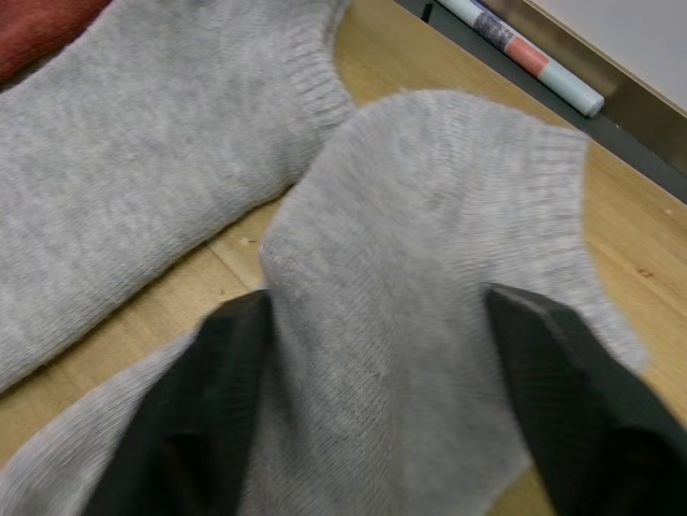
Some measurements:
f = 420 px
The direct distance between the spot at pixel (31, 194) and the grey sock at (429, 247) works out to 11.5 cm.
The camera is separated from the grey sock at (429, 247) by 10.7 cm.
The spot at pixel (363, 173) has a depth from the camera of 10.8 cm.
